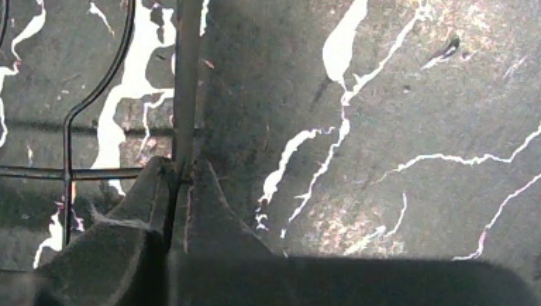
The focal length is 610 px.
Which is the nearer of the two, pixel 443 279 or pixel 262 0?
pixel 443 279

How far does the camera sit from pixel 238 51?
0.179 meters

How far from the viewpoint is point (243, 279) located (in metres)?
0.034

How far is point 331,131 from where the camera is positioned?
0.186 m

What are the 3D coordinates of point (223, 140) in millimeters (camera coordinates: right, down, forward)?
(-15, -4, 187)

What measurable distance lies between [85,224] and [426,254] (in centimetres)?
10.7

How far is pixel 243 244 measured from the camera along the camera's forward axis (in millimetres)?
92

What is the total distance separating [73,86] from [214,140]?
46mm

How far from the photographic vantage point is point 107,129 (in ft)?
0.609

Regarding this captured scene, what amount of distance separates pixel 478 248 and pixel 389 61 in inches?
2.52

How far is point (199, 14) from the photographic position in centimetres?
17.6

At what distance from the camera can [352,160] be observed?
18.8cm

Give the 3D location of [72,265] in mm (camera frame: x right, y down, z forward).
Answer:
(-27, 15, 81)

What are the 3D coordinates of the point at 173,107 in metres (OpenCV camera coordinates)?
(-0.030, -0.014, 0.184)

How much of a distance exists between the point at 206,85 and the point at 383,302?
15.2 cm

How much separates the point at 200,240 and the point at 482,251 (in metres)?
0.128

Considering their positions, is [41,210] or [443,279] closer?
[443,279]

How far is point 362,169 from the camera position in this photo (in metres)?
0.189

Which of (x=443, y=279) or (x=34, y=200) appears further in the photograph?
(x=34, y=200)

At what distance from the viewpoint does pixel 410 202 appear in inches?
7.55

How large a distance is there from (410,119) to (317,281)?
0.156 meters
